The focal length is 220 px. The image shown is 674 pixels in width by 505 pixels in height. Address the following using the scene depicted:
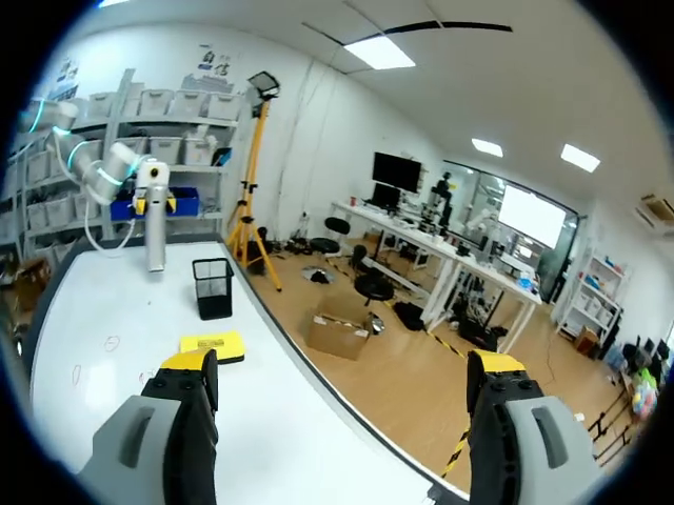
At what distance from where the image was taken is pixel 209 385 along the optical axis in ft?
0.222

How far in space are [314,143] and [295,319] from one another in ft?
7.298

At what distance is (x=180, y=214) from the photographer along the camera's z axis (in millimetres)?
1460

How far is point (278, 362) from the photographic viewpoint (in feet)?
1.100

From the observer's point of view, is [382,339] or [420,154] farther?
[420,154]

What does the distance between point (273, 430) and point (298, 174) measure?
2.843 meters

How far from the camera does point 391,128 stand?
3458 millimetres

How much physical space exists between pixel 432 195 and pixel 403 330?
2.591m

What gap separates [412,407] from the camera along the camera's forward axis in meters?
1.055

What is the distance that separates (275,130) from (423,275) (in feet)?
9.357

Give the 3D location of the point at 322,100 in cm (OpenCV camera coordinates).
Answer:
(-26.6, -208.5, 240.6)

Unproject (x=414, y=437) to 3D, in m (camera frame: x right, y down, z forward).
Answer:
(0.385, 0.966, 0.856)

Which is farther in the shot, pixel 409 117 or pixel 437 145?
pixel 437 145

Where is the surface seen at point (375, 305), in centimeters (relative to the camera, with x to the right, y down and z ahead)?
(31.2, 46.0, 207.5)

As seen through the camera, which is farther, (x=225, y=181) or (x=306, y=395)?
(x=225, y=181)

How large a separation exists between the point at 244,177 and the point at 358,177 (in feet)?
6.122

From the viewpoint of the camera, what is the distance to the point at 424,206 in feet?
10.866

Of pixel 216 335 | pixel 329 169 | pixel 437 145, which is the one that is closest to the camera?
pixel 216 335

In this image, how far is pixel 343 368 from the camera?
1.277 m

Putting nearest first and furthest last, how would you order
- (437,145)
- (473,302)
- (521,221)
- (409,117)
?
(521,221), (473,302), (409,117), (437,145)

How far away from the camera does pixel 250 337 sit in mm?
369

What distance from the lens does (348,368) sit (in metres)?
1.279

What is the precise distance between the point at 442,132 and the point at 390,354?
4.382 metres
